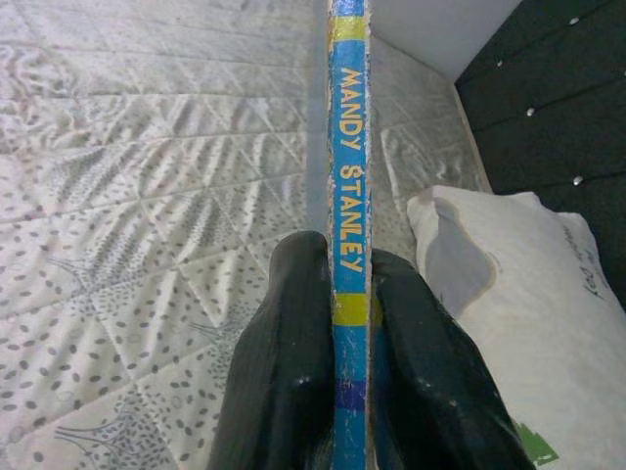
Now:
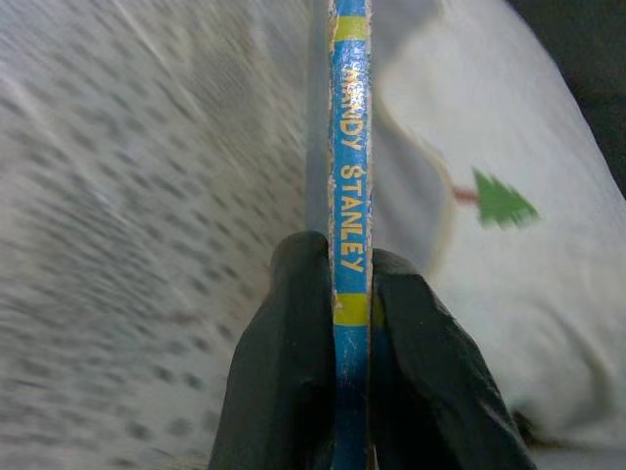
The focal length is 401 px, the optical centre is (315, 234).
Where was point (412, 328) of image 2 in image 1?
on the gripper
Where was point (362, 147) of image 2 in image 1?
moved
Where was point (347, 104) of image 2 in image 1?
moved
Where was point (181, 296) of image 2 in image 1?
out of view
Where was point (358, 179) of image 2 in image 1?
moved
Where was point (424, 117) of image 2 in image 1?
hidden
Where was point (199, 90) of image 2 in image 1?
hidden
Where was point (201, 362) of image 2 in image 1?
out of view
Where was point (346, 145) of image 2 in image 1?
moved
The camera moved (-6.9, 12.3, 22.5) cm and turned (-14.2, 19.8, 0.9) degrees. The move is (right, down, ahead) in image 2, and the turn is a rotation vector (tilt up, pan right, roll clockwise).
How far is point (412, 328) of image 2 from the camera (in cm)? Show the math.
In image 1: it moves with the camera, so can't triangulate
Depth by eye ≈ 6.4 cm
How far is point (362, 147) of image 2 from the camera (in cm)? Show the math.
In image 1: it moved, so can't triangulate
Depth by eye ≈ 7.7 cm
